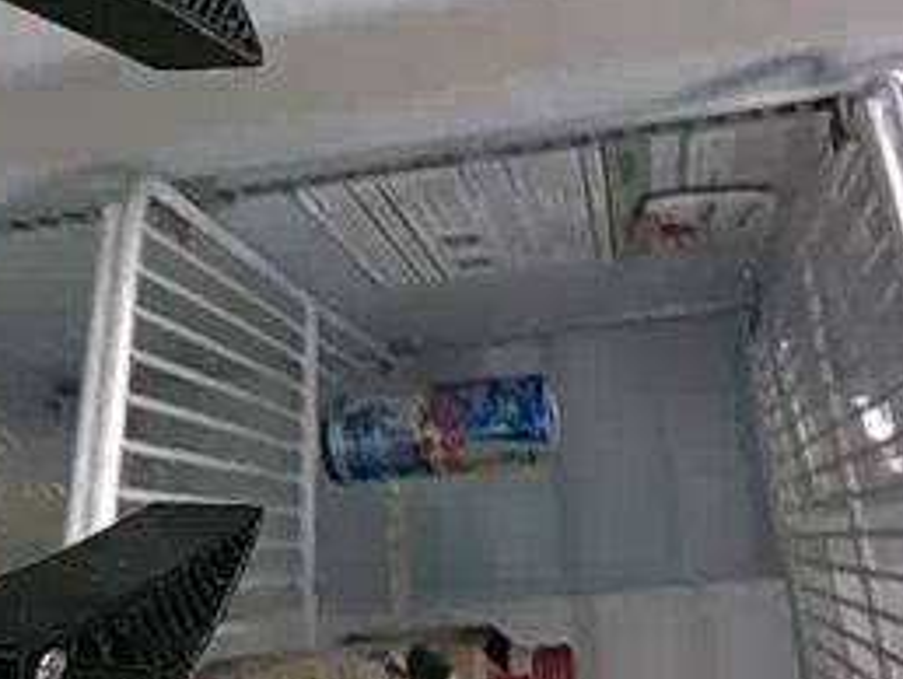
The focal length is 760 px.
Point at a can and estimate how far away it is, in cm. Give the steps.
Pixel: (477, 425)
Opposite edges: (322, 442), (555, 416)
Span in pixels = sqrt((555 - 322)**2 + (442 - 416)**2) = 234 px
True span ~ 13.2 cm
Depth = focal length * true span / span in pixels = 760 * 13.2 / 234 = 42.9 cm
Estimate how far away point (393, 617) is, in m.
0.53
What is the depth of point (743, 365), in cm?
57.5
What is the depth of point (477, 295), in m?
0.49
